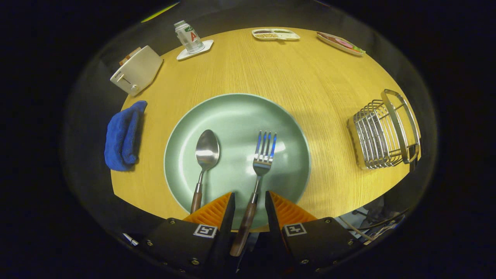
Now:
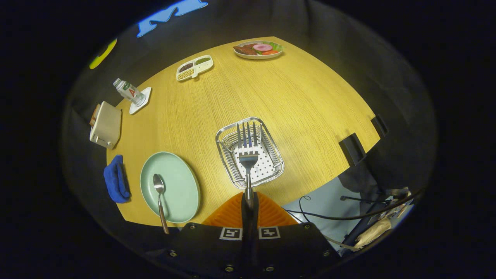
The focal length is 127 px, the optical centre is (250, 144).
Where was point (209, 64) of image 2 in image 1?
[293, 36]
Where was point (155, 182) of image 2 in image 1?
[201, 145]
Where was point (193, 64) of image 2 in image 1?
[273, 31]
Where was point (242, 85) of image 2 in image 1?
[339, 65]
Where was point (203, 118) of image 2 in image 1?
[305, 78]
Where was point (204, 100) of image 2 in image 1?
[301, 62]
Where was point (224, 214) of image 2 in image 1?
on the gripper
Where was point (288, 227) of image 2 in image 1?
on the gripper
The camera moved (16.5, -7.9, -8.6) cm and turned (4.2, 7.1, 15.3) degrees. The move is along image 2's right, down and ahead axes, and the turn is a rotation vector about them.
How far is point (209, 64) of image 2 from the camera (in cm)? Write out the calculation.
Match in image 1: (293, 36)
Lens distortion: too large to triangulate
Depth by eye ≈ 38.7 cm
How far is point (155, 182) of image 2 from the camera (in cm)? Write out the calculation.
Match in image 1: (201, 145)
Lens distortion: too large to triangulate
Depth by eye ≈ 25.4 cm
